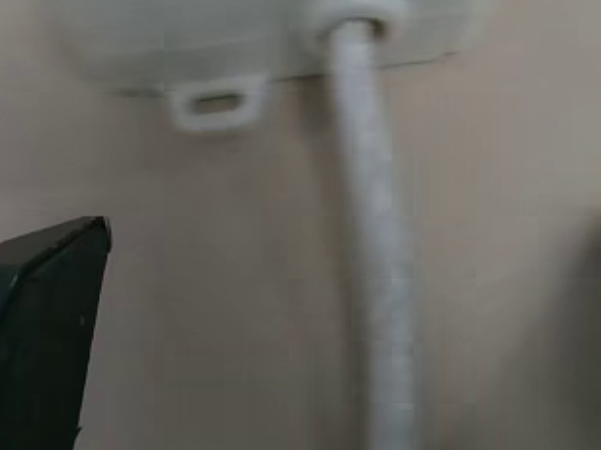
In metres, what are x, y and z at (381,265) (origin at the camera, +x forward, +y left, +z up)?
(0.097, -0.010, -0.005)

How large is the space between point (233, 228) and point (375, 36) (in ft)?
0.112

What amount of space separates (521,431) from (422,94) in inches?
1.92

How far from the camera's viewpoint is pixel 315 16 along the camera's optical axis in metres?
0.103

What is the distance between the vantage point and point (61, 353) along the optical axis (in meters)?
0.082

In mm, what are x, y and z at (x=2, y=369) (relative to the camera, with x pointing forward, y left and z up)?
(67, 26, -12)

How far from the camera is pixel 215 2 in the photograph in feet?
0.332

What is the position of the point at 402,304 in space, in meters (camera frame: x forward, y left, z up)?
(0.097, -0.013, -0.010)

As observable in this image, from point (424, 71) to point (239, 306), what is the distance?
44mm

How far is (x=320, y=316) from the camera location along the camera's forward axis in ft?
0.345

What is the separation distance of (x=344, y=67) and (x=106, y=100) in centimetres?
4.0

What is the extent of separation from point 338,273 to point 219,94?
3.3 centimetres

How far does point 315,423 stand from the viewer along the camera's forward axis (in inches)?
3.96

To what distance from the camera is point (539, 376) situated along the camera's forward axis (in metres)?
0.100

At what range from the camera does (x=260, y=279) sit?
0.107 m

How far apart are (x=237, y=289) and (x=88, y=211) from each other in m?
0.026

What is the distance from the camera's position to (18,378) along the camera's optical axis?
70 mm

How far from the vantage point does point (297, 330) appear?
0.105 metres
